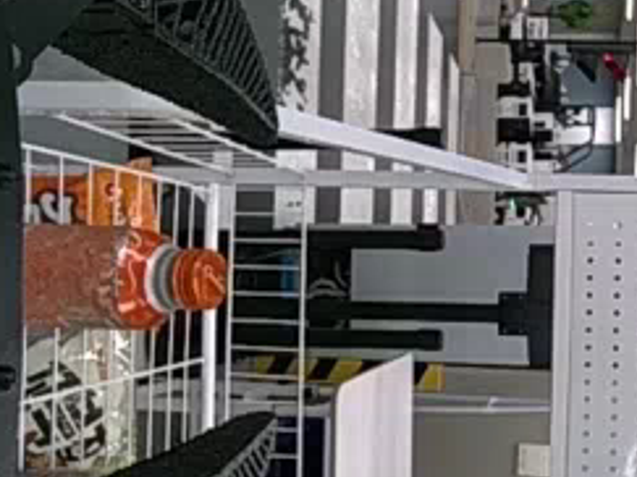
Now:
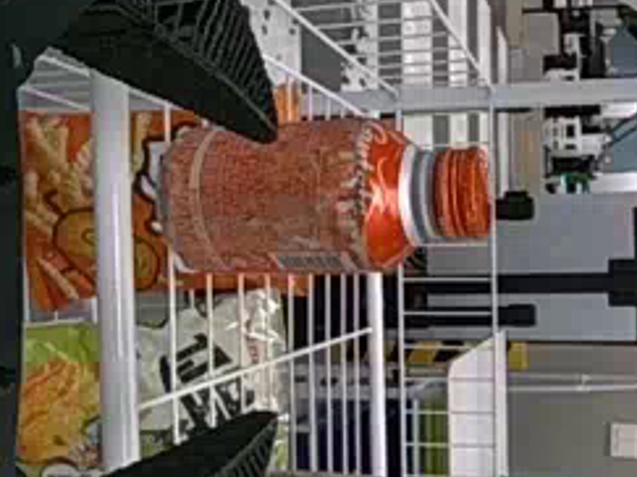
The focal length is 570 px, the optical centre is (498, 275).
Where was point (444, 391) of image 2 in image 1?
[335, 409]
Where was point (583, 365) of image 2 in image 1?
[492, 387]
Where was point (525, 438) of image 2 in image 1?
[438, 457]
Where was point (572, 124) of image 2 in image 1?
[524, 150]
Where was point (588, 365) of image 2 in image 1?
[496, 387]
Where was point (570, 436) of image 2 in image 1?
[480, 455]
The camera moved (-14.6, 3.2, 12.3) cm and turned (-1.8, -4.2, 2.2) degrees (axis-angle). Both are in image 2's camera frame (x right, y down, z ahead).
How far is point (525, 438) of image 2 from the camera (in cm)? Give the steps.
Same point in image 1: (438, 457)
Lens distortion: small
With the camera's turn undone = (438, 457) rotated by (1.8, 4.2, -2.2) degrees = (487, 438)
Disparity in x = 487 - 525 = -38 px
Pixels from centre = 487 - 498 = -11 px
Depth = (focal length * move right - pixels from centre * move ahead) / disparity = (570 * (-14.6) - (-11) * 12.3) / (-38) = (-8322 - (-135.3)) / (-38) = -8186.7 / (-38) = 215.4 cm
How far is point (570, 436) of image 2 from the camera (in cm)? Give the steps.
Same point in image 1: (480, 455)
Lens distortion: small
With the camera's turn undone = (480, 455) rotated by (1.8, 4.2, -2.2) degrees = (528, 435)
Disparity in x = 528 - 570 = -42 px
Pixels from centre = 528 - 498 = 30 px
Depth = (focal length * move right - pixels from centre * move ahead) / disparity = (570 * (-14.6) - 30 * 12.3) / (-42) = (-8322 - 369) / (-42) = -8691 / (-42) = 206.9 cm
